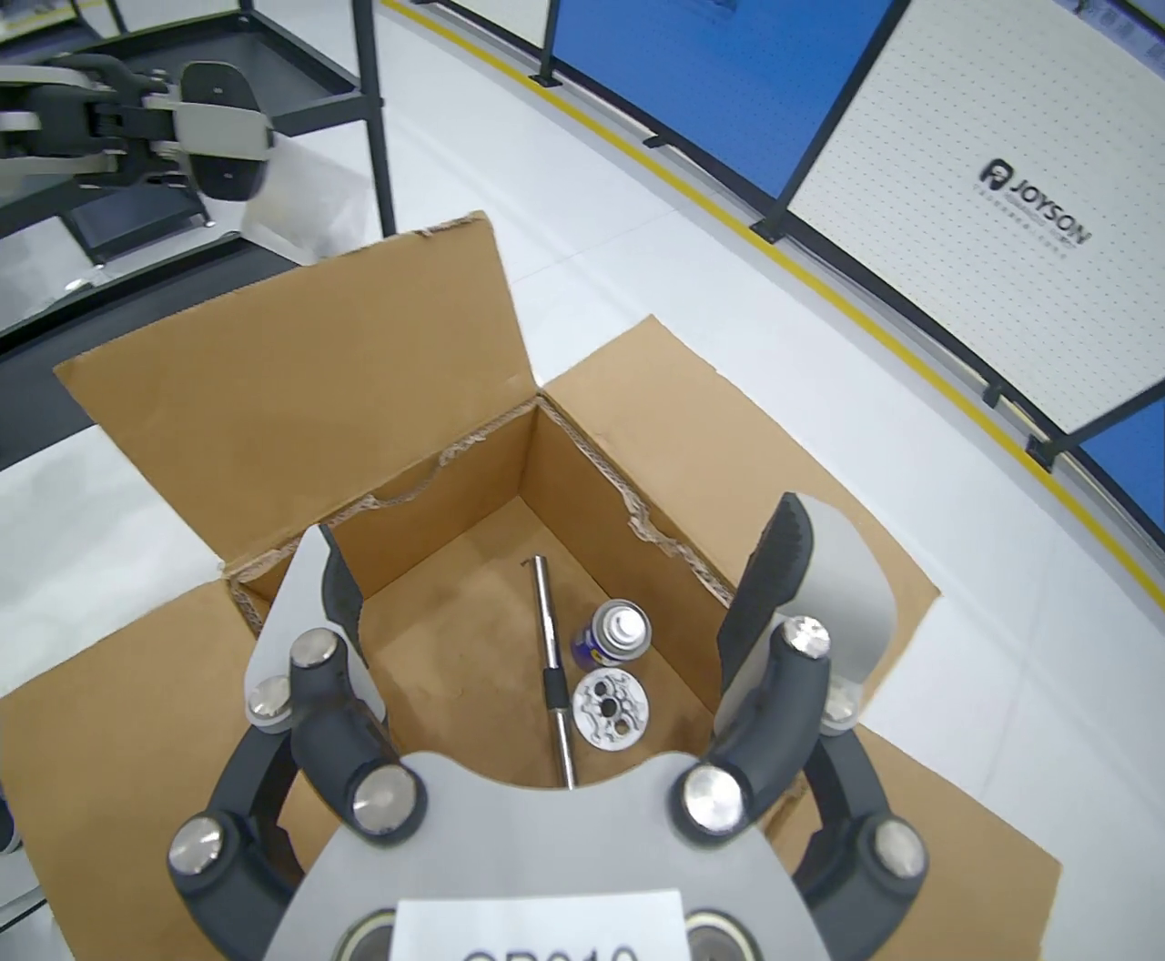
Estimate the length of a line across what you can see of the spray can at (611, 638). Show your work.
True size ≈ 4.0 cm
Opposite edges: (596, 609), (623, 662)
Size in the image = sqrt((623 - 596)^2 + (662 - 609)^2) = 59 px
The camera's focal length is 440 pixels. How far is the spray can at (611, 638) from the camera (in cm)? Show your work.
Depth = focal length * true size / size in the image = 440 * 4.0 / 59 = 29.8 cm
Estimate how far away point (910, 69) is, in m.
1.277
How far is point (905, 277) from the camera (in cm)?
167.8
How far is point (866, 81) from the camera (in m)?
1.383
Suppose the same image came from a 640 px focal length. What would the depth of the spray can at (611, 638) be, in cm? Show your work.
Depth = focal length * true size / size in the image = 640 * 4.0 / 59 = 43.4 cm
